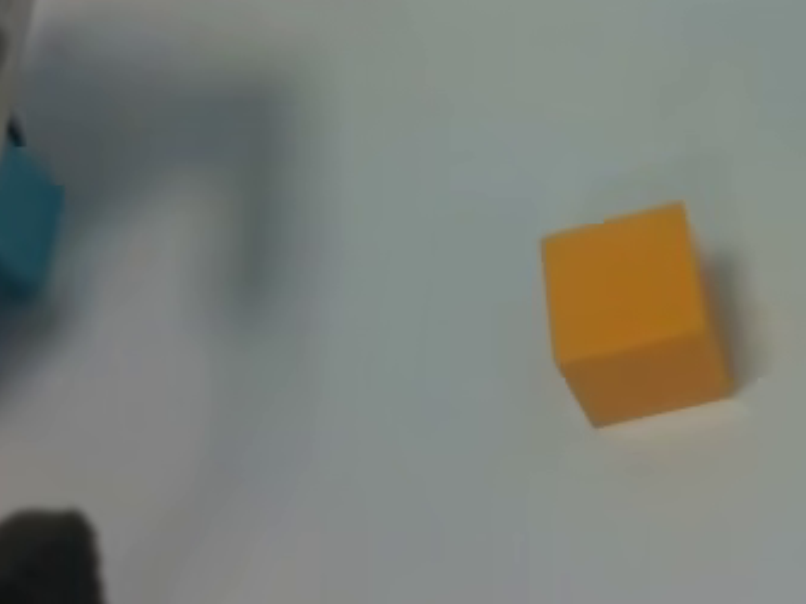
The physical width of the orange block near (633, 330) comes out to 36 mm.
